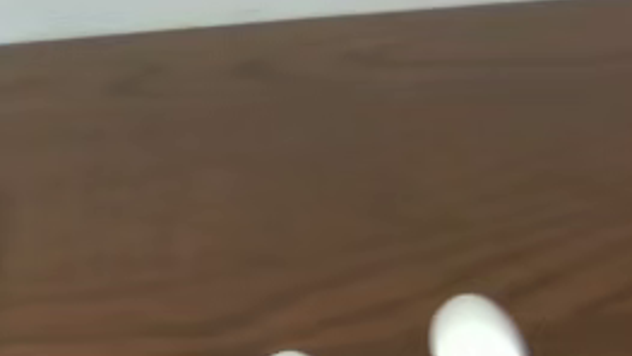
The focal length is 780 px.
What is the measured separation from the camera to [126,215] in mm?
406

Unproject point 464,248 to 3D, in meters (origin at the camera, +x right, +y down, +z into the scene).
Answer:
(0.071, 0.036, 0.397)

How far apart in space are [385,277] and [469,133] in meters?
0.148

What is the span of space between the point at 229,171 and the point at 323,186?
2.12 inches

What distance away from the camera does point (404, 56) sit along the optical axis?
0.579 metres

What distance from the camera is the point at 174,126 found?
48.6cm

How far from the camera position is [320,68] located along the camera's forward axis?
0.557 m

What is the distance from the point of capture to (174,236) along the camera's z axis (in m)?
0.392

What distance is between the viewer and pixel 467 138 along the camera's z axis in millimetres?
488

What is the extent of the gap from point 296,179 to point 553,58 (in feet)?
0.777

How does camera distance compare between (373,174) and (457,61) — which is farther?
(457,61)

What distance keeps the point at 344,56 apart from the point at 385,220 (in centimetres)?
19.7

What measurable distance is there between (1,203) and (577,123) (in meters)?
0.345

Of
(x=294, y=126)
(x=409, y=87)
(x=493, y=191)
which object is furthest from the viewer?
(x=409, y=87)

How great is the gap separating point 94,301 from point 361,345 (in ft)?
0.402

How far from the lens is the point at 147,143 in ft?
1.537

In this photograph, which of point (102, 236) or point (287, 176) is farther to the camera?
point (287, 176)

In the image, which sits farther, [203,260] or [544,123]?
[544,123]

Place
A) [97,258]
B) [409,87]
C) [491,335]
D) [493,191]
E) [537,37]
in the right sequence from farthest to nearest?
[537,37] → [409,87] → [493,191] → [97,258] → [491,335]

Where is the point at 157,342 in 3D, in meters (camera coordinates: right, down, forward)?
(-0.069, 0.071, 0.329)

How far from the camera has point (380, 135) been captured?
48.4 cm

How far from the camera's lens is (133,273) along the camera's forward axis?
0.366 m

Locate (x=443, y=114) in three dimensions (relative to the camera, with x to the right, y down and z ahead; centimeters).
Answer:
(7.7, -3.9, 50.9)
